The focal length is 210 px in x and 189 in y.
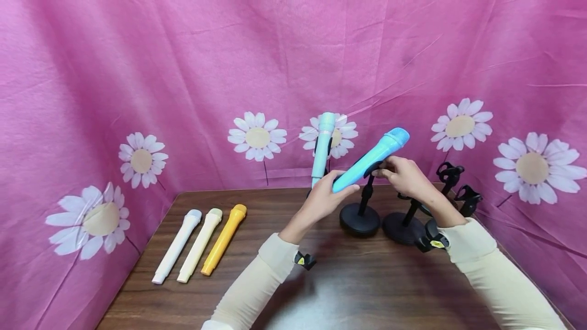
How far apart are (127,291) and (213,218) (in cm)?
26.8

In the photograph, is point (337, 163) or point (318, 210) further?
point (337, 163)

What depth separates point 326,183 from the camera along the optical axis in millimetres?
451

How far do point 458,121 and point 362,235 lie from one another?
0.479 metres

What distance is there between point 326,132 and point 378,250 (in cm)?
38.2

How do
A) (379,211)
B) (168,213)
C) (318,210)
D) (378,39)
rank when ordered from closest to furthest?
(318,210), (378,39), (379,211), (168,213)

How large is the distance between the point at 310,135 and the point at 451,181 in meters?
0.433

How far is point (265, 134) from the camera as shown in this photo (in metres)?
0.675

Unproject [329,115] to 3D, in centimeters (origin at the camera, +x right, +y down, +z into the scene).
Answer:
(10.9, -14.9, 57.3)

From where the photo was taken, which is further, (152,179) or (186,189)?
(186,189)

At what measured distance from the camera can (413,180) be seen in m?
0.403

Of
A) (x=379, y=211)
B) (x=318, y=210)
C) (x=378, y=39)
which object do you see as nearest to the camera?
(x=318, y=210)

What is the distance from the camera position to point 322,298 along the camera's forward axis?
0.489m

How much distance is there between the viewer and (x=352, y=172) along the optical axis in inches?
18.45

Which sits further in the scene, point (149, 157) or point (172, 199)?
point (172, 199)

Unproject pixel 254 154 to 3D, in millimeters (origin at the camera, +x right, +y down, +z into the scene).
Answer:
(-115, -42, 709)

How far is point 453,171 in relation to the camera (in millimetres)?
572

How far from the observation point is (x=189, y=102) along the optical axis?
582mm

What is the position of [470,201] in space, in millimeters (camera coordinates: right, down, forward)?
(399, 88, 465)

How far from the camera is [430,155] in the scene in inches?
27.86

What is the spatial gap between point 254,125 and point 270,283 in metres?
0.465

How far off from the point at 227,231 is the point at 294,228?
1.007ft

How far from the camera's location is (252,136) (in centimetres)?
66.9
